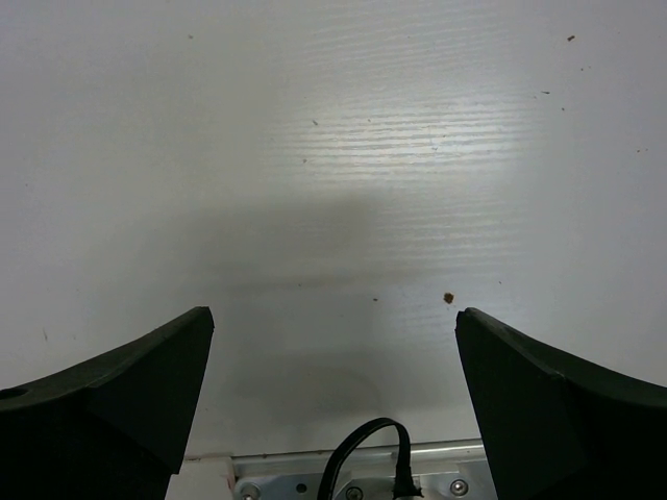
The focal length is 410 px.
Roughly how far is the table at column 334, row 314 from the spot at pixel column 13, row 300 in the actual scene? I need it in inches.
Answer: approx. 7.2 inches
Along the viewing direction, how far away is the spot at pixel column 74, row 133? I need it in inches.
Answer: approx. 8.5 inches
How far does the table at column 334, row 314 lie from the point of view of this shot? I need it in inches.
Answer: approx. 9.0 inches
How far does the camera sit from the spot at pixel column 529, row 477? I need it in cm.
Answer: approx. 9.5 centimetres
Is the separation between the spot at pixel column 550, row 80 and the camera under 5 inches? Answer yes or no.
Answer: no
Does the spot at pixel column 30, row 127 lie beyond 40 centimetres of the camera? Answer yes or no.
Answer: no
